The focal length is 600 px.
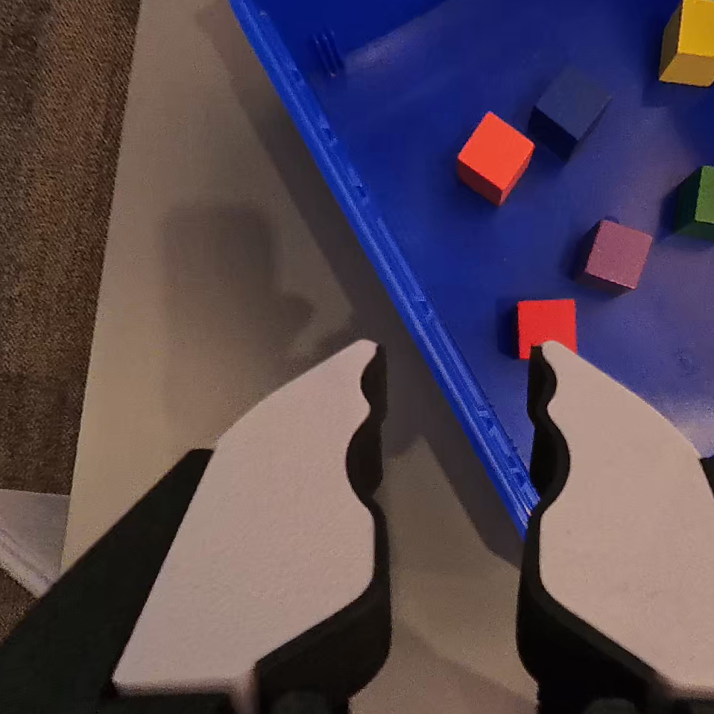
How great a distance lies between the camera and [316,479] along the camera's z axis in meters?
0.090

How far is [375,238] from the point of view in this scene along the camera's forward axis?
0.194 metres

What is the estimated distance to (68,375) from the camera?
1102 mm

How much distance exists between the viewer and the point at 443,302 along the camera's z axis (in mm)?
287

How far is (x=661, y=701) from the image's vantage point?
55 mm
